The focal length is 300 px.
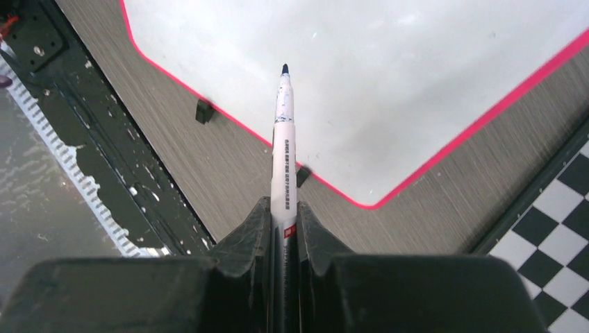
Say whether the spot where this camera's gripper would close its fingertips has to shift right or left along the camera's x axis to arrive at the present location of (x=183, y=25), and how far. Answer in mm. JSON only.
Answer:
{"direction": "left", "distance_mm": 96}

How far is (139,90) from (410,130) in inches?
13.43

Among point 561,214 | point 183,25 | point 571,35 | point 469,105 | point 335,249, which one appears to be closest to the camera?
point 335,249

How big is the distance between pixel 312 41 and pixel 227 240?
180 millimetres

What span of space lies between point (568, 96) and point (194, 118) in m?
0.434

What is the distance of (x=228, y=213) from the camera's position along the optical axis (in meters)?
0.402

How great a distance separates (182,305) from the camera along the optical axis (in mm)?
33

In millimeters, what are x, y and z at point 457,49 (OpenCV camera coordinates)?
(100, -73, 179)

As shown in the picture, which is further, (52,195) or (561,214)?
(52,195)

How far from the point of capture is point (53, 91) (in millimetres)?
405

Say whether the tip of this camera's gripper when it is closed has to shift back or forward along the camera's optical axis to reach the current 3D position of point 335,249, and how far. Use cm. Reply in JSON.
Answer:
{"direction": "back", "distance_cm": 6.3}

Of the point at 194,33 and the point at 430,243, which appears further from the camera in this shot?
the point at 430,243

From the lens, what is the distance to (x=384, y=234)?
1.238 ft

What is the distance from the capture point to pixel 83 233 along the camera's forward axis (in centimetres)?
43.1

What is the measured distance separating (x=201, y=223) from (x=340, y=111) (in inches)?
10.13

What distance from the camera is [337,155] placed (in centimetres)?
29.7

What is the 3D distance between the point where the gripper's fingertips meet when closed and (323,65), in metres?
0.134

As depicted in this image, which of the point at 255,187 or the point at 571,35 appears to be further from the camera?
the point at 255,187

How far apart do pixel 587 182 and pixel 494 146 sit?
95 mm

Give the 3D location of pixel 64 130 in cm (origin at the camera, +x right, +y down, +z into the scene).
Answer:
(-31.2, -5.6, 41.1)

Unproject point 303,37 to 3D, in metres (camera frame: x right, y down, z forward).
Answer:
(0.010, -0.100, 0.225)

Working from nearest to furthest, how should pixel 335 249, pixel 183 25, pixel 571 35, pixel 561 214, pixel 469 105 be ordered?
pixel 335 249 < pixel 571 35 < pixel 469 105 < pixel 183 25 < pixel 561 214

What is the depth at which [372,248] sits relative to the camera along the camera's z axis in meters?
0.381

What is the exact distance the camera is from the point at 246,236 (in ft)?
0.317

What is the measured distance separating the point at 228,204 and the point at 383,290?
38.0cm

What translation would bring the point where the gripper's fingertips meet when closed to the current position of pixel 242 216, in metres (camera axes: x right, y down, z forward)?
(-0.061, 0.044, 0.250)

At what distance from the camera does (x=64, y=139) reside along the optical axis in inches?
16.25
